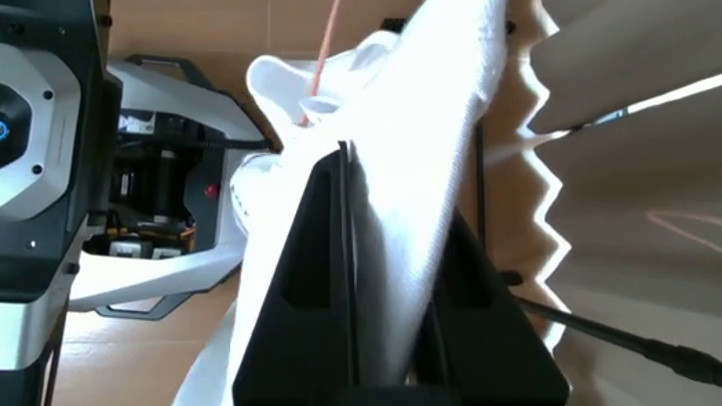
I want to know how far pixel 568,94 is from the camera. Report lengths in cm. Answer in JSON. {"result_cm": 121.9}
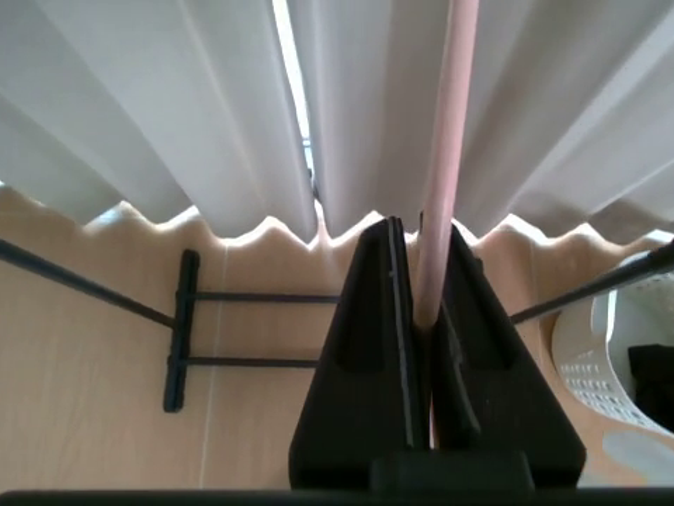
I want to know how far pixel 94,132 is from the camera. Report lengths in cm. Answer in JSON. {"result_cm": 80.8}
